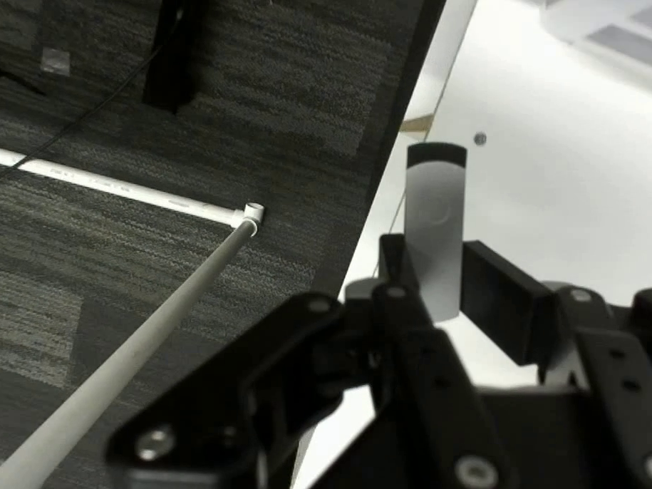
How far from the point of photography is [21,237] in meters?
1.218

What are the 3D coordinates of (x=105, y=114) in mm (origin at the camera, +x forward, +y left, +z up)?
(1142, 473, 280)

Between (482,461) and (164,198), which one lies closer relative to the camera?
(482,461)

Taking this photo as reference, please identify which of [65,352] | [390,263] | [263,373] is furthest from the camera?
[65,352]

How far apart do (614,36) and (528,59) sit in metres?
0.049

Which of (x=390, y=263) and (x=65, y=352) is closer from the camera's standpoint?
(x=390, y=263)

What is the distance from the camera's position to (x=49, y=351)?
4.180 ft

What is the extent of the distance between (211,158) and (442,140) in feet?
2.881

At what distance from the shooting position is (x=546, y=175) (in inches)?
13.29

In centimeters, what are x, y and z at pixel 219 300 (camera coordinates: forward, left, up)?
(121.5, 24.5, -13.0)

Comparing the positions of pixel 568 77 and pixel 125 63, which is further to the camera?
pixel 125 63

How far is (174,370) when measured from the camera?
4.140ft

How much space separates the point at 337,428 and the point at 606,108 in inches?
11.27

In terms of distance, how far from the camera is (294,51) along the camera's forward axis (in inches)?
42.66

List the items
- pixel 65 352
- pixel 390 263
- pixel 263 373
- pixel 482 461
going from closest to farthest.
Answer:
pixel 482 461 → pixel 263 373 → pixel 390 263 → pixel 65 352

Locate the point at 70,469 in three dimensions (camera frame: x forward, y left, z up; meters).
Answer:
(1.335, 0.642, -0.567)

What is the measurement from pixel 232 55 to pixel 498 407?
1.112 meters

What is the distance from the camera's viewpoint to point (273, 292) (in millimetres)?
1201

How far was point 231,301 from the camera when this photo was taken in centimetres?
121.3

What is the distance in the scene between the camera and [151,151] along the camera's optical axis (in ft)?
3.779

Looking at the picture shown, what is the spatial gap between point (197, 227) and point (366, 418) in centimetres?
87.3

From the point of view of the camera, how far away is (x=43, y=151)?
116.9 cm

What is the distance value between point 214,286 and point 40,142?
49.0 cm
